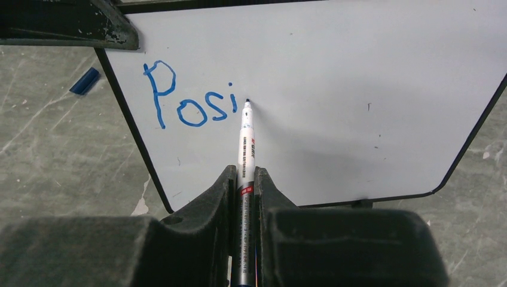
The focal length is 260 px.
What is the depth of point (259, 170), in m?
0.14
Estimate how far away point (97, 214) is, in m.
0.30
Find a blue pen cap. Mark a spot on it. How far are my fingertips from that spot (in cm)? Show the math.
Where the fingertips would meet: pixel (248, 175), depth ≈ 14.9 cm
Blue pen cap: pixel (83, 85), depth ≈ 33.5 cm
Ahead = object depth − fingertip depth = 33.5 − 14.9 = 18.6 cm
Right of the fingertips ≈ -22.2 cm
Down from the fingertips ≈ -9.3 cm
Straight-line distance = √(ahead² + right² + down²) = √(18.6² + (-22.2)² + (-9.3)²) = 30.4 cm
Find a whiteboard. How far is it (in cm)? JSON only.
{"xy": [368, 77], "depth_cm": 19.3}
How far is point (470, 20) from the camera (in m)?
0.17
